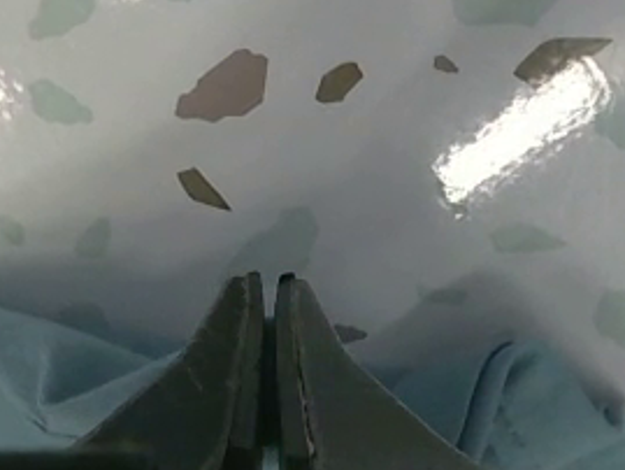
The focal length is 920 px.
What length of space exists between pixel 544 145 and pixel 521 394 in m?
0.055

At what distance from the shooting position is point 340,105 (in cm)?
18.3

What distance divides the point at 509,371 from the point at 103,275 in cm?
9.0

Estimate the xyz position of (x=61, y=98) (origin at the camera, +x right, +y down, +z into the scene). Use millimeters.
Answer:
(-51, -28, 184)

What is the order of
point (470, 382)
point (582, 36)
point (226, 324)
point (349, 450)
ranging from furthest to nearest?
1. point (470, 382)
2. point (582, 36)
3. point (226, 324)
4. point (349, 450)

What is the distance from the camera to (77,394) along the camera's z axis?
0.207 metres

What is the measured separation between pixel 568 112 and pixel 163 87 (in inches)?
3.18

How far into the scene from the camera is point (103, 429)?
0.277 feet

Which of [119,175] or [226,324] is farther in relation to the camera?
[119,175]

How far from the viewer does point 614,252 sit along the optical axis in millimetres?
193

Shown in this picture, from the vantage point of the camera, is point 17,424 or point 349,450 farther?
point 17,424

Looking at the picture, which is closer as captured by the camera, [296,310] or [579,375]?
[296,310]

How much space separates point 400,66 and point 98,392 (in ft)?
0.320

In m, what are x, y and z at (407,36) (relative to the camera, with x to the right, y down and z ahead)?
(0.018, -0.039, 0.177)

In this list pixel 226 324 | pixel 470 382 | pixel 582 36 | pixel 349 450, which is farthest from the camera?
pixel 470 382

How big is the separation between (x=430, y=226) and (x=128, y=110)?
0.067 metres

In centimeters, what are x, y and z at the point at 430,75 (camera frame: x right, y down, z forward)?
(2.3, -3.1, 18.0)

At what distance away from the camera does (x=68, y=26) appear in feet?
0.583

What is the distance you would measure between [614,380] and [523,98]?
6.8 centimetres

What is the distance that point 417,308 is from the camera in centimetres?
19.9

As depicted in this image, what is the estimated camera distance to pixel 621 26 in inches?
6.90

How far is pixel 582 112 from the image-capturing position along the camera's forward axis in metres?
0.182

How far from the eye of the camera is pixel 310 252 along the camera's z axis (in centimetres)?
19.5
